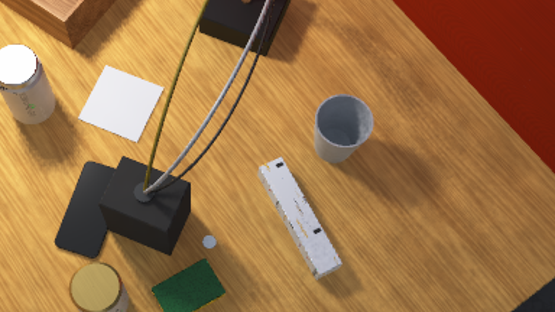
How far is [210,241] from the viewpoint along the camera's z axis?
3.813 feet

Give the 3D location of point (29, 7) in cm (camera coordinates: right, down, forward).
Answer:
(-40.5, -24.3, 122.2)

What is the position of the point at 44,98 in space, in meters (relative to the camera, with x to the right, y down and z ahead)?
(-0.362, -0.090, 1.154)

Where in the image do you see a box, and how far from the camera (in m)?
(299, 218), 1.154 m

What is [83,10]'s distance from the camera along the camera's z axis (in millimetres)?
1217

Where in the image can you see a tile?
[120, 103]

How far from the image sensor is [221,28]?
4.126 ft

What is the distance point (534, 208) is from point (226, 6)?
0.582 meters

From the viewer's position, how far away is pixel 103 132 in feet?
3.981

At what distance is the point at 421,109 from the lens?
1283 millimetres

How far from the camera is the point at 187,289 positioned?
1108mm

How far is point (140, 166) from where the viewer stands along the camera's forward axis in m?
1.057

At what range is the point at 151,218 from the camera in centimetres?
103.1

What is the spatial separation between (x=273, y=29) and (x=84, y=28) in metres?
0.314
